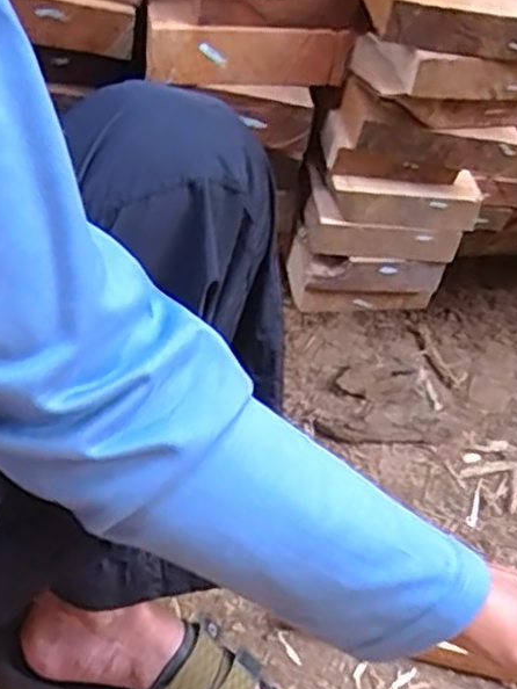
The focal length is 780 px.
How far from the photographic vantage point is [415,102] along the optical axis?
0.53 m

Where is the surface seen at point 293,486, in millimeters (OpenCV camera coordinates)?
(16, 65, 365)

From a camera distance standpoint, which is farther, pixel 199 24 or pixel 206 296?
pixel 199 24

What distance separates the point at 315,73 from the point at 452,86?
0.358 feet

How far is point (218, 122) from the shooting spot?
0.40 m

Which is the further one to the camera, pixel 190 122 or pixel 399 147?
pixel 399 147

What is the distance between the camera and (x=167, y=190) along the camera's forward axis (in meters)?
0.37

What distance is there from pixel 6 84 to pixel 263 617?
58.3 centimetres

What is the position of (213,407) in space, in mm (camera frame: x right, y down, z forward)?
(-21, 29, 360)

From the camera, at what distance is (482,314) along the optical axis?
101.6 centimetres

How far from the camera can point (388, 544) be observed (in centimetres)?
37.9

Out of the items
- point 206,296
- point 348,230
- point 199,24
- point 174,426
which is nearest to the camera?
point 174,426

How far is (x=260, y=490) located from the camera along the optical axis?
0.36m

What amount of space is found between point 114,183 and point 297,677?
1.681 feet

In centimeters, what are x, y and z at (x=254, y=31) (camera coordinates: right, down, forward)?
(-0.3, -22.1, 54.0)

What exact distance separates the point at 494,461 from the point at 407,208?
1.314 ft

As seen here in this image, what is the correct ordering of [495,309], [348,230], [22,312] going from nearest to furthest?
[22,312], [348,230], [495,309]

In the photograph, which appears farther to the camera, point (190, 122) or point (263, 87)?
point (263, 87)

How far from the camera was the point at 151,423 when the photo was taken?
345mm

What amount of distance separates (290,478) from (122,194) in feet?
0.52

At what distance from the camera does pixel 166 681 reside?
60.4cm

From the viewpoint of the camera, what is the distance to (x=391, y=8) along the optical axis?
1.617ft
